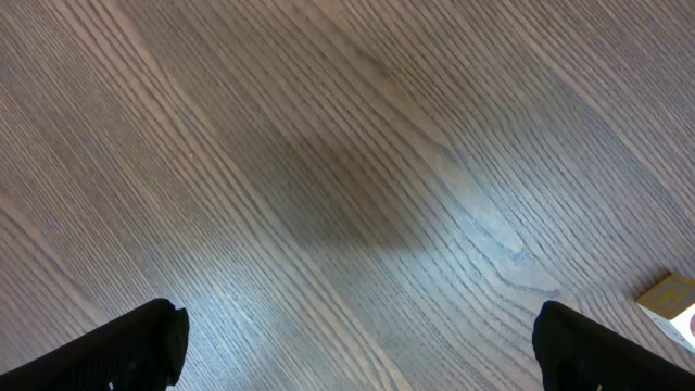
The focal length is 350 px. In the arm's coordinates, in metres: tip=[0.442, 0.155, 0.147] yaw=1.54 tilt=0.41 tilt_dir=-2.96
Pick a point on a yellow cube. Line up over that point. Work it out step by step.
Yellow cube: at (667, 302)
Going straight down, the gripper lands at: (365, 231)
Offset right in the image ~ 0.183 m
Offset up in the image ~ -0.034 m
Image right, in the arm's axes = (cos(yaw), sin(yaw)) = (cos(1.54), sin(1.54)) = (0.031, 1.000)
Image up, in the arm's axes = (-sin(yaw), cos(yaw)) = (-1.000, 0.031)
Move = offset right * image right + offset up * image up = 0.183 * (0.031, 1.000) + (-0.034) * (-1.000, 0.031) = (0.040, 0.182) m
Goal = tip + move = (0.442, 0.155) + (0.040, 0.182) = (0.482, 0.337) m
Distance to move = sqrt(0.040**2 + 0.182**2) = 0.186 m
Lined up before the move (within 0.02 m)? 0.186 >= 0.02, so no
